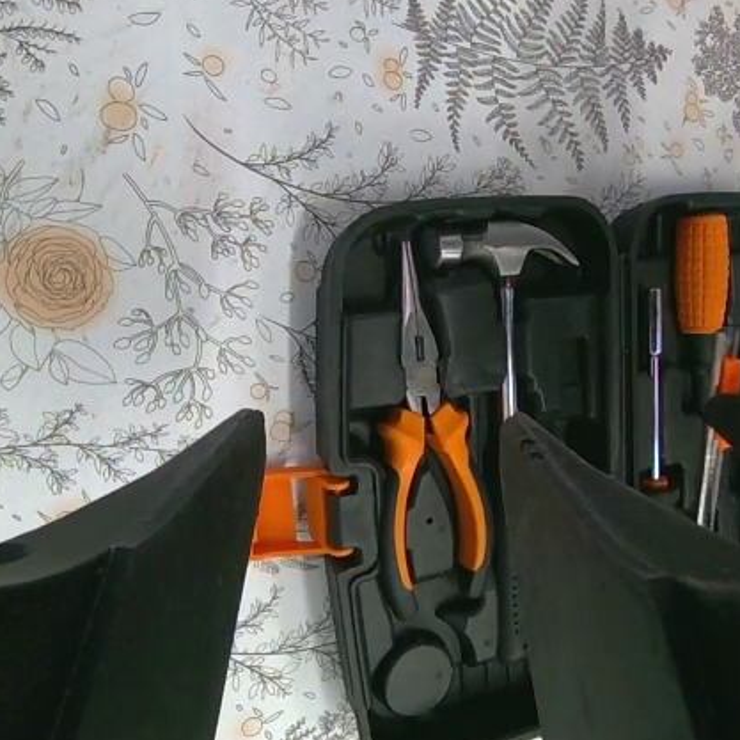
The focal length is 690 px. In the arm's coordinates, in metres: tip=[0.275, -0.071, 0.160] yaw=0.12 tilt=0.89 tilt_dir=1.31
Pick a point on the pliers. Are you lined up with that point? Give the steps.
Pliers: at (428, 449)
Spot straight below the gripper: (229, 357)
Gap right in the picture ≈ 0.082 m
Gap up in the picture ≈ -0.042 m
Picture right, in the arm's axes = (cos(yaw), sin(yaw)) = (cos(0.12), sin(0.12)) = (0.993, 0.120)
Picture up, in the arm's axes = (-sin(yaw), cos(yaw)) = (-0.120, 0.993)
Move = gap right × picture right + gap up × picture up = 0.082 × (0.993, 0.120) + (-0.042) × (-0.120, 0.993) = (0.086, -0.032) m
New position = tip + move = (0.275, -0.071) + (0.086, -0.032) = (0.361, -0.103) m
Distance to move = √(0.086² + (-0.032)²) = 0.092 m
Lined up (within 0.02 m)? 0.092 ≥ 0.02, so no
